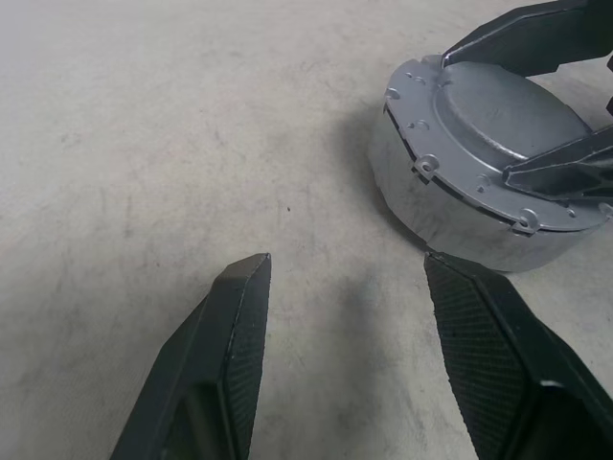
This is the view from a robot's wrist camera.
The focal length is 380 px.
[request] Of the motor housing at (450,205) and the spot at pixel (96,125), which sits deeper in the scene?
[reply] spot at pixel (96,125)
[request] Tell me how far into the scene the spot at pixel (261,391) sits, measured from the camera. Use metres. Digits only.
[reply] 0.099
[request] distance camera the spot at pixel (194,232)
Use metres. Digits only.
[reply] 0.127
[request] Depth to the spot at pixel (287,180), please. Use metres. Digits only.
[reply] 0.146
[request] I want the depth gap: how far behind the spot at pixel (505,445) is the spot at pixel (144,343) in metres? Digits only.
[reply] 0.041
[request] Please give distance of the motor housing at (450,205) from the spot at pixel (96,125). Use metres. Digits only.
[reply] 0.137
[request] How far is the spot at pixel (556,276) from me, looking through this camera in metres? Digits only.
[reply] 0.138
